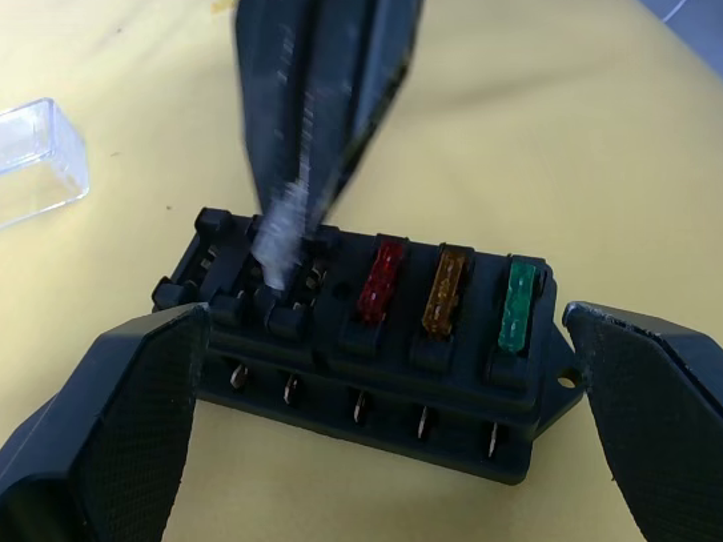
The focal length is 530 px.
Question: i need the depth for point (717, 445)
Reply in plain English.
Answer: The camera is 0.063 m from point (717, 445).

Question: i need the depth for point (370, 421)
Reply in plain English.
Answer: The camera is 0.131 m from point (370, 421).

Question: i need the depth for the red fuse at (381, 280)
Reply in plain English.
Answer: The camera is 0.122 m from the red fuse at (381, 280).

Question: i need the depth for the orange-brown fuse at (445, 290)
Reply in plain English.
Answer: The camera is 0.120 m from the orange-brown fuse at (445, 290).

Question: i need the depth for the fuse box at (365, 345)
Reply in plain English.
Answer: The camera is 0.114 m from the fuse box at (365, 345).

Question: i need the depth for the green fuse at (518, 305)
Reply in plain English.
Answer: The camera is 0.117 m from the green fuse at (518, 305).

